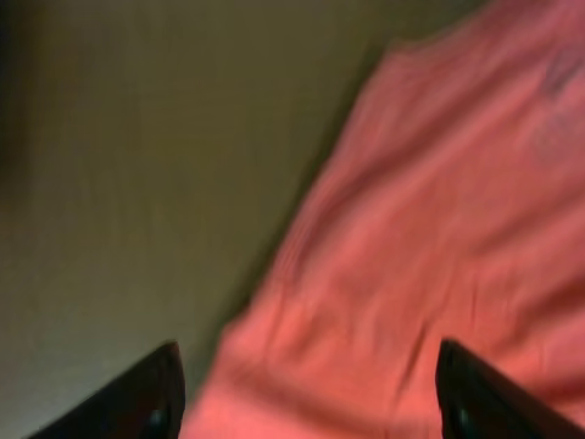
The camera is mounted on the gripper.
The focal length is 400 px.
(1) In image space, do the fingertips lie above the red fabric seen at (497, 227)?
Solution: No.
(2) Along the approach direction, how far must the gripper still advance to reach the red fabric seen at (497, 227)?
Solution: Looking down the gripper's axis, the fingertips are behind the red fabric seen at (497, 227) by 183 millimetres.
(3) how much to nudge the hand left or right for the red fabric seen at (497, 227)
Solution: Compared with the fingertips, the red fabric seen at (497, 227) sits off to the side by 134 millimetres to the right.
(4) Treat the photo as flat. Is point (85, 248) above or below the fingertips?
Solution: In the photo, point (85, 248) is above the fingertips.
